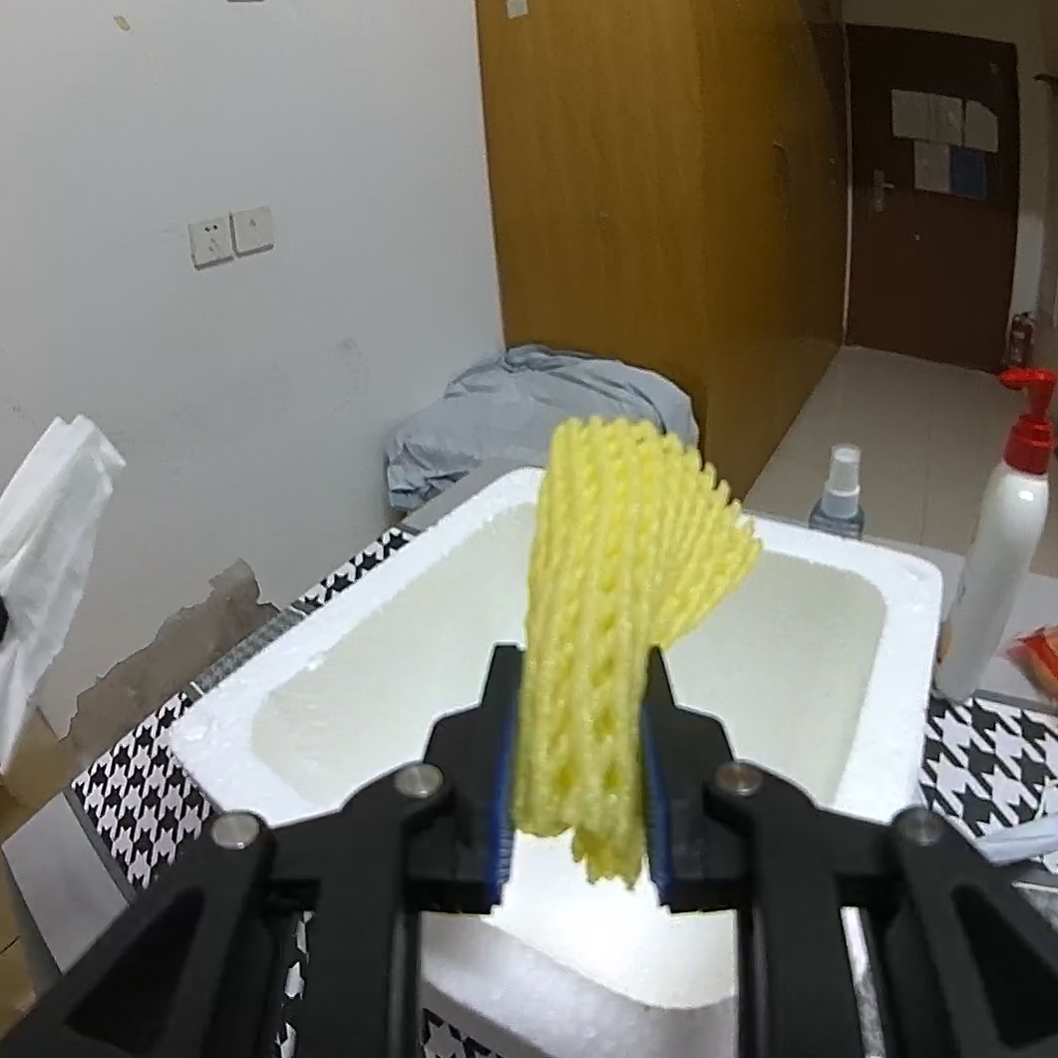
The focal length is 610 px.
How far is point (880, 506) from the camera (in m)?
1.92
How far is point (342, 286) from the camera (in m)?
1.16
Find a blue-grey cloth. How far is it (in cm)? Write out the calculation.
Location: (535, 417)
Edge pixels: (384, 449), (669, 380)
Span in the image = sqrt((669 - 384)**2 + (449 - 380)**2) = 293 px
Real span ~ 68.3 cm
Distance = focal length * real span / span in the image = 610 * 68.3 / 293 = 142.2 cm
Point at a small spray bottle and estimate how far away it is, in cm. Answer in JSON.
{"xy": [837, 497], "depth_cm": 33.8}
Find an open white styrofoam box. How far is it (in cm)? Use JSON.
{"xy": [226, 726], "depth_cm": 13.8}
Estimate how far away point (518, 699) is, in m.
0.10
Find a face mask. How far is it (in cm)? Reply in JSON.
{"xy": [1034, 831], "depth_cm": 19.5}
